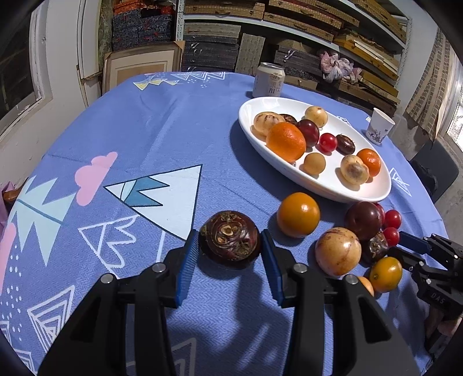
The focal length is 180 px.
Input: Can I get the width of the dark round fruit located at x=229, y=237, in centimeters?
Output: That'd be about 3.9 cm.
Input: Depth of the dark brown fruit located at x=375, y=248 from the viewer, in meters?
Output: About 0.126 m.
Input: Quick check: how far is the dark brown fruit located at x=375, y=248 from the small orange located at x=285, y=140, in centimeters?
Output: Looks like 15.0 cm.
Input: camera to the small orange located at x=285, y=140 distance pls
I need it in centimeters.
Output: It's about 17.6 cm away.
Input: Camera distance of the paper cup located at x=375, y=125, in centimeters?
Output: Around 32.3 cm.
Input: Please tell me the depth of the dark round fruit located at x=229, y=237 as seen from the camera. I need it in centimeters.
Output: Close to 10.4 cm.
